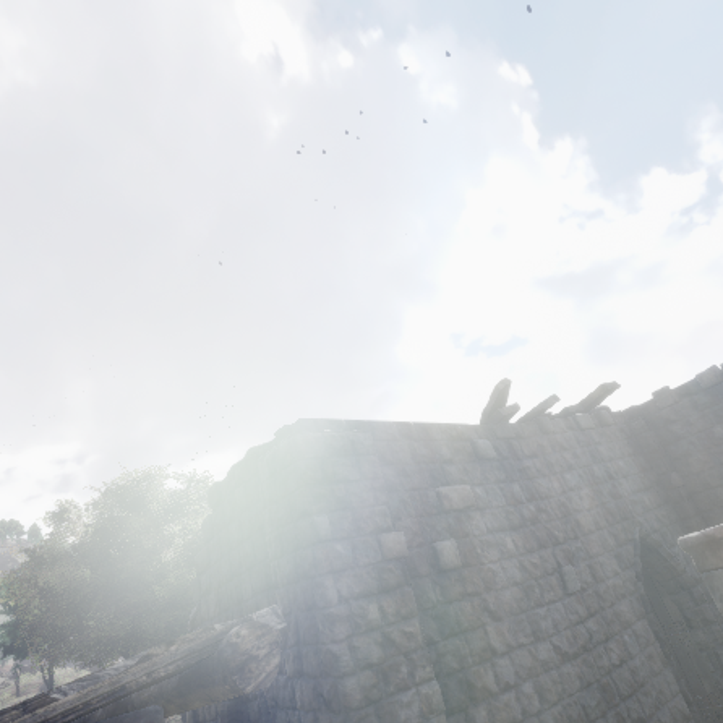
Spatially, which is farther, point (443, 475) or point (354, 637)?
point (443, 475)

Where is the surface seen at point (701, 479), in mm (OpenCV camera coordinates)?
(7875, 2831, 12097)

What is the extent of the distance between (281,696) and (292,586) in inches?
85.2

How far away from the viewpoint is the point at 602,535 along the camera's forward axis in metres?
10.1

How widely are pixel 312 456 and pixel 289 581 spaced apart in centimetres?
163

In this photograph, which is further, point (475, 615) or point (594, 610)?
point (594, 610)

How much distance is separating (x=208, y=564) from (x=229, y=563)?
3.16 feet

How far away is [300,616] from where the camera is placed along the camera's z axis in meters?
6.23

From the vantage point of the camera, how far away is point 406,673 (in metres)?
5.92

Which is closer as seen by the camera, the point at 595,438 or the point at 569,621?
the point at 569,621

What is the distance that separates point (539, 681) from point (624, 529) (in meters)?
4.52

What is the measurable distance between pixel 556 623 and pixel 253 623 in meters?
7.49

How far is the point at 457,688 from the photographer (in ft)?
21.5

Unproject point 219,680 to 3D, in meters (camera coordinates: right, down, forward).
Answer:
(-0.66, 1.49, 2.30)

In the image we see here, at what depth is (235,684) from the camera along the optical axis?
87.8 inches

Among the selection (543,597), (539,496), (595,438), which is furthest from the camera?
(595,438)

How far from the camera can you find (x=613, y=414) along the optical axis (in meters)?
13.1

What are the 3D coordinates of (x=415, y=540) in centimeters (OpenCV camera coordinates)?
(78, 267, 744)

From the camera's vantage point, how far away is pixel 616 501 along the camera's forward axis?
11.0 meters

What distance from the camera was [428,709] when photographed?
5850 millimetres

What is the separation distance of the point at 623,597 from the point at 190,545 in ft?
50.2

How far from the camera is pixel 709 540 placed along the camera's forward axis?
6192 millimetres

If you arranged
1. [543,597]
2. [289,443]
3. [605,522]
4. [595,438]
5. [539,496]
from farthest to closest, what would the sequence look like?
[595,438], [605,522], [539,496], [543,597], [289,443]
